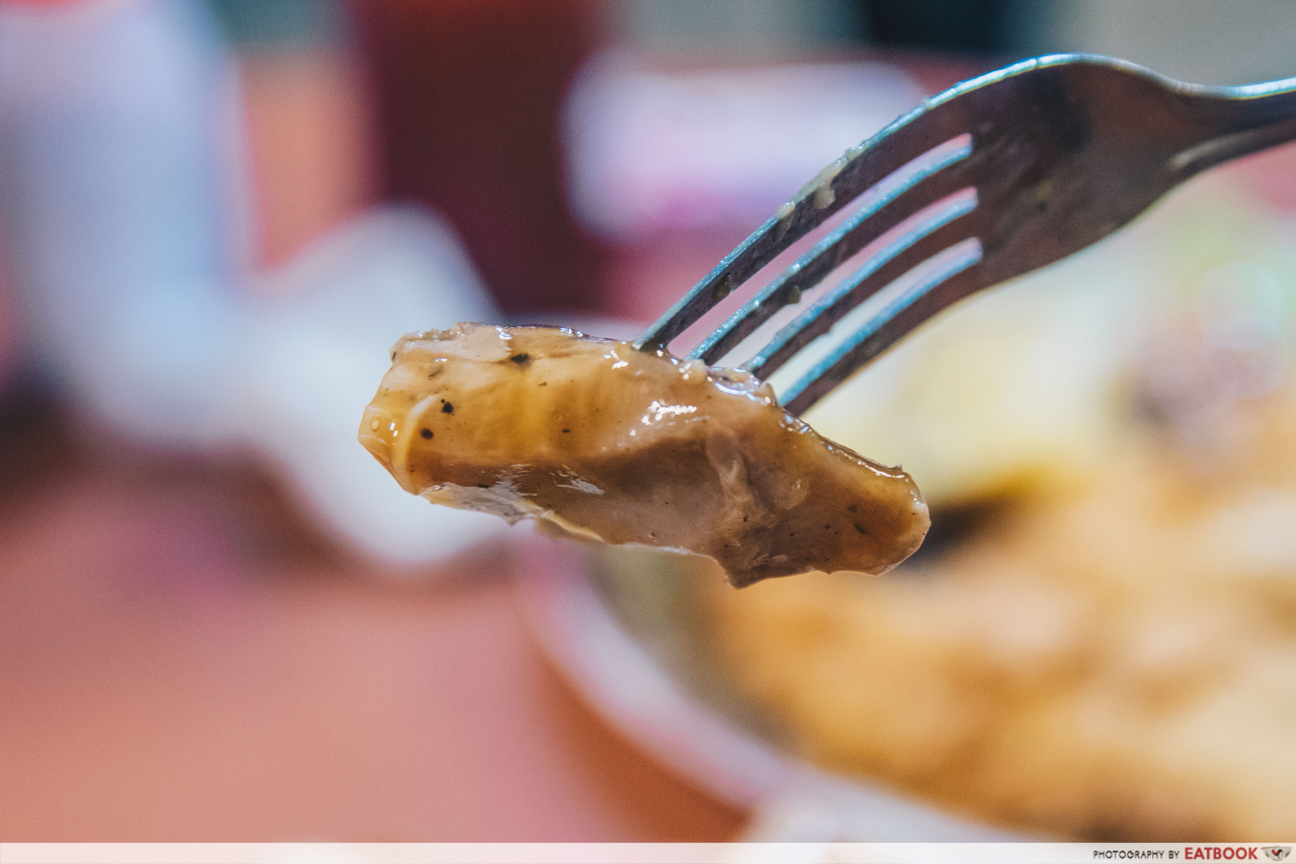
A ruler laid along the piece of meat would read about 48 millimetres.
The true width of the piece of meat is 17 millimetres.
